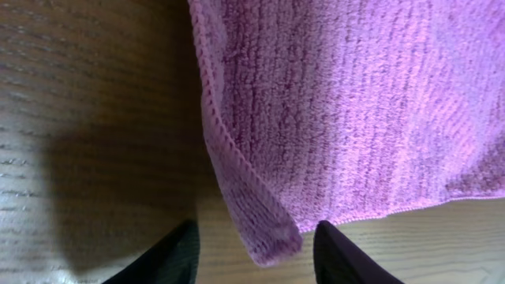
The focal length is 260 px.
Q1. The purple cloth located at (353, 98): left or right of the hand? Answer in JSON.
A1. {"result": "right"}

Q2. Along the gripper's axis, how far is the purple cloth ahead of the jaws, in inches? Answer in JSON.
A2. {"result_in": 1.7}

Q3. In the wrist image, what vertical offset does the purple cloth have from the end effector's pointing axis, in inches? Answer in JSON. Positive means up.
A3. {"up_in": 1.5}

